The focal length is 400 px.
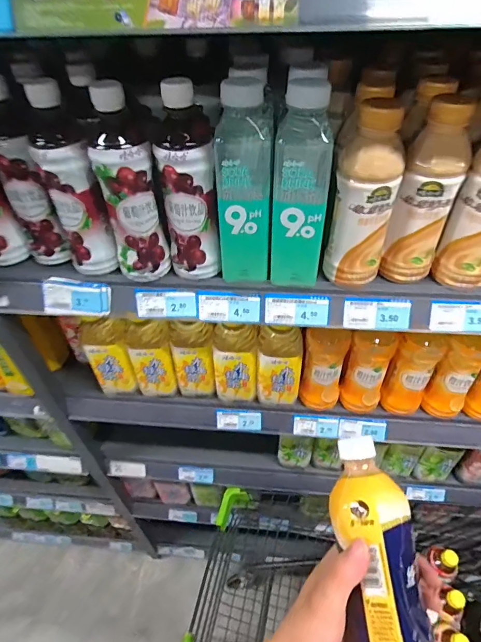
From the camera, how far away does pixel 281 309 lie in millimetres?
496

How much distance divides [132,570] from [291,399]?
125.1cm

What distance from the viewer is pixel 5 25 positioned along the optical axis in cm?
31.4

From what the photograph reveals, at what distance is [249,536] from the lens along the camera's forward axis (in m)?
1.07

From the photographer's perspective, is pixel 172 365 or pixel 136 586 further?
pixel 136 586

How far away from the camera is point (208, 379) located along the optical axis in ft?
2.20

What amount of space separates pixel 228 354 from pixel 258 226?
22.4cm

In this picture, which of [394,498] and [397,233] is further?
[397,233]

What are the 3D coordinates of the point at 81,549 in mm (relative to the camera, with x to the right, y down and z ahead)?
(-595, 855, 1484)

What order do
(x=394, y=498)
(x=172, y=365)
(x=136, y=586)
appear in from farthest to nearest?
(x=136, y=586), (x=172, y=365), (x=394, y=498)

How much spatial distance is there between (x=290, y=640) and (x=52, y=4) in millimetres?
519

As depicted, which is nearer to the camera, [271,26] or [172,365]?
[271,26]

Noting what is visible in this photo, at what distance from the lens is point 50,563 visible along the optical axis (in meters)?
1.52

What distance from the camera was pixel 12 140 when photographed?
1.436 ft

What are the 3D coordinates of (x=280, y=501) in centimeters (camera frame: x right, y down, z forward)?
(10.9, 49.0, 107.4)

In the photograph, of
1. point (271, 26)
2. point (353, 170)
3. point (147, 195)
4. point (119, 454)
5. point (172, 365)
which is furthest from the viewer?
point (119, 454)

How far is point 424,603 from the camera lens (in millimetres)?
309

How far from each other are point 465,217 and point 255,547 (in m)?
0.98

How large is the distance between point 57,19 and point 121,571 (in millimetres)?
1710

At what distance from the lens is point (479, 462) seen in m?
0.78

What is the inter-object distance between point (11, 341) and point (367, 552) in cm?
58.1

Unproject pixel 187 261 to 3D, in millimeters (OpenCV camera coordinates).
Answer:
(-65, -73, 485)

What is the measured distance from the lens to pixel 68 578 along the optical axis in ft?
4.97
